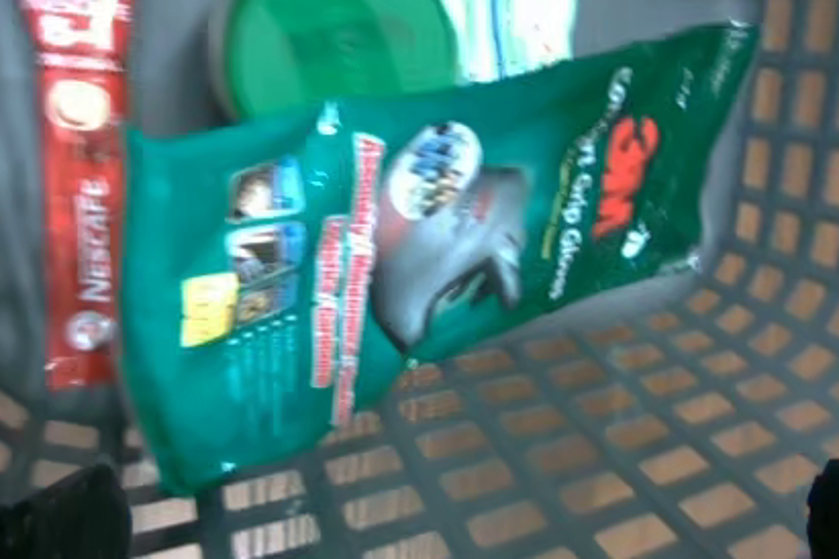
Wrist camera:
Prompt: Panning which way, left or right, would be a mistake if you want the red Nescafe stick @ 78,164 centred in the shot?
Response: Right

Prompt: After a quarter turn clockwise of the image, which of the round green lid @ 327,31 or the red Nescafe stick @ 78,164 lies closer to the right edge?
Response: The round green lid

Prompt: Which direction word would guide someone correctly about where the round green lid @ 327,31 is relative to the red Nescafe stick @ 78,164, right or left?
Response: Right

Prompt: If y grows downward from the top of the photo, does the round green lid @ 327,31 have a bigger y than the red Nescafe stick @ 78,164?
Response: No

